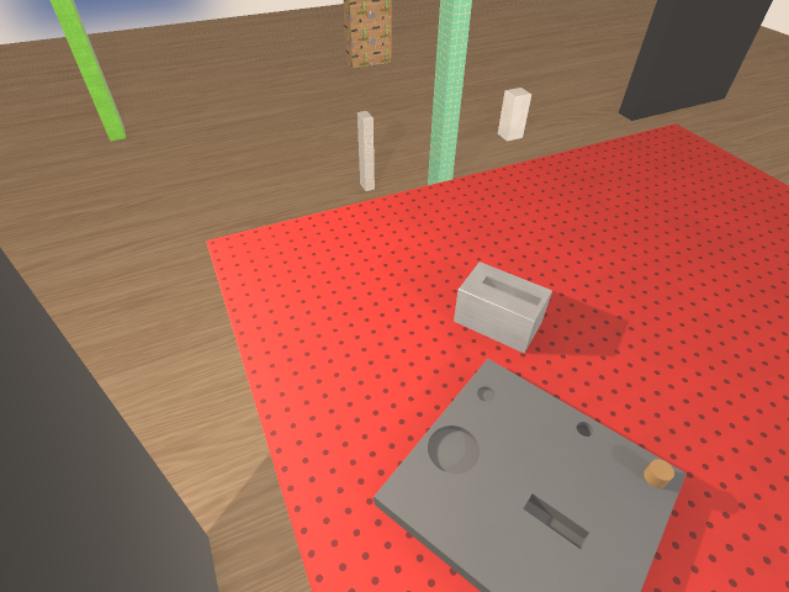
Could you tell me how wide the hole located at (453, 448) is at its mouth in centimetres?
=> 4.8 centimetres
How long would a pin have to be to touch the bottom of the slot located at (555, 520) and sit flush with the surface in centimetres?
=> 1.5 centimetres
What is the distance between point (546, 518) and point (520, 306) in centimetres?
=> 20.8 centimetres
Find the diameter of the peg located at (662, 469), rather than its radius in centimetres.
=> 1.9 centimetres
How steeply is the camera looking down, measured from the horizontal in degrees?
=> 45 deg
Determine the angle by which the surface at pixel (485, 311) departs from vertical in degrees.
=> 0 deg
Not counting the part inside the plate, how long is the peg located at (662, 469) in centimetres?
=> 1.5 centimetres
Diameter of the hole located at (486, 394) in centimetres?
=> 1.8 centimetres
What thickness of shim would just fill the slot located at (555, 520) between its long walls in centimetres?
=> 1.7 centimetres
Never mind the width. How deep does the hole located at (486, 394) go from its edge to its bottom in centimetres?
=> 0.4 centimetres
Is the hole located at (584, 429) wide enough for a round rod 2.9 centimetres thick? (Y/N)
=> N
